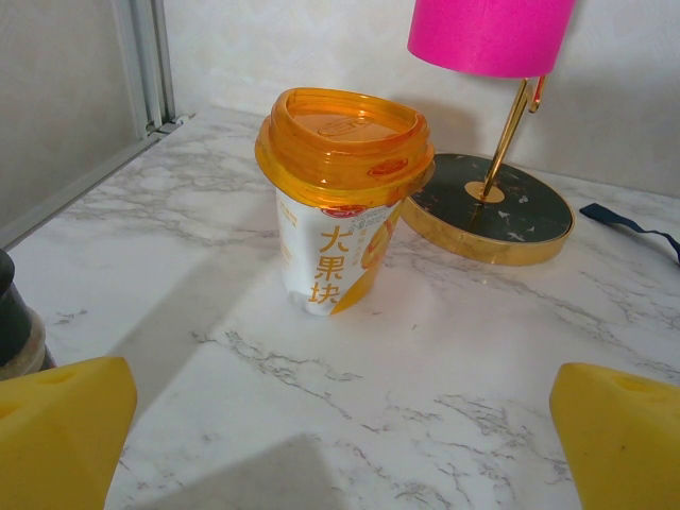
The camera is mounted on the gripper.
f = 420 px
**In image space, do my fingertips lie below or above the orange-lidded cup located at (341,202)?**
Below.

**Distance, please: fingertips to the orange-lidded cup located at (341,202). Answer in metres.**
0.106 m.

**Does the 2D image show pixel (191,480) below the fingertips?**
Yes.

